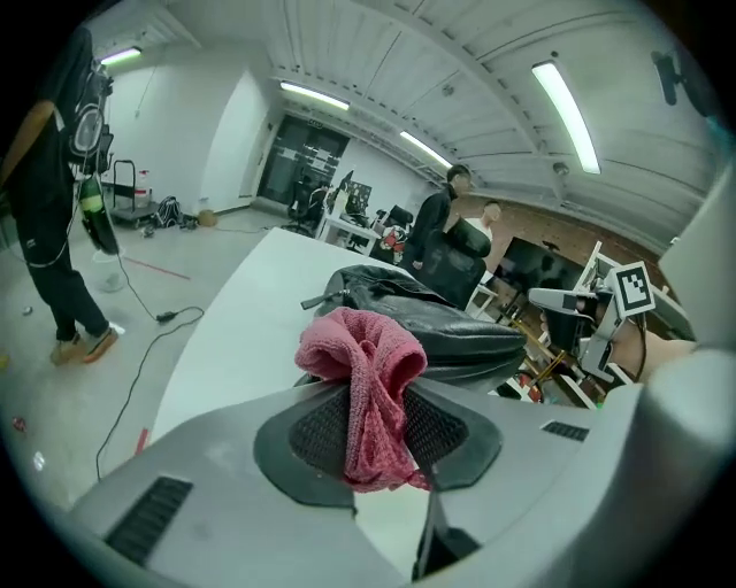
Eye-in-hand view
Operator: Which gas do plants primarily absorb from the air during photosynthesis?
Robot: Carbon dioxide
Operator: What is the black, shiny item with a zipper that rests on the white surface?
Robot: It appears to be a black leather bag.
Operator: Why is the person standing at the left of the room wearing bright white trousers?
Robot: The person at the left is in fact wearing dark trousers.
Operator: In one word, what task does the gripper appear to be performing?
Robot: Grasping
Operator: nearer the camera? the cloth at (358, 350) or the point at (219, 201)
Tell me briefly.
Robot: It looks like the cloth at (358, 350) is nearer.
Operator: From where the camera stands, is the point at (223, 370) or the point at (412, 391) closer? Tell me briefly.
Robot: The point at (412, 391) is nearer the lens.
